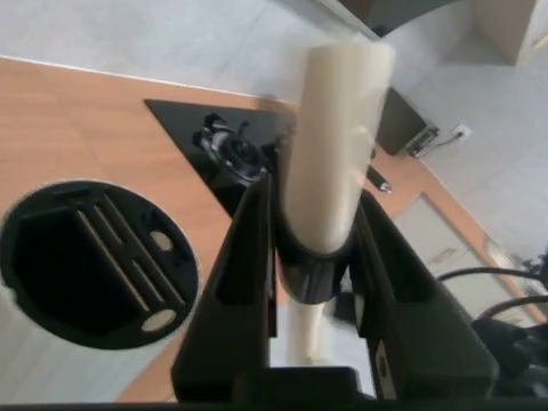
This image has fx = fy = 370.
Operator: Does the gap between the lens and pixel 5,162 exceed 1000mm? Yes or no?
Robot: no
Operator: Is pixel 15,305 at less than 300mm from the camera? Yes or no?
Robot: yes
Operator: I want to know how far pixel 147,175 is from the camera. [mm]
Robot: 640
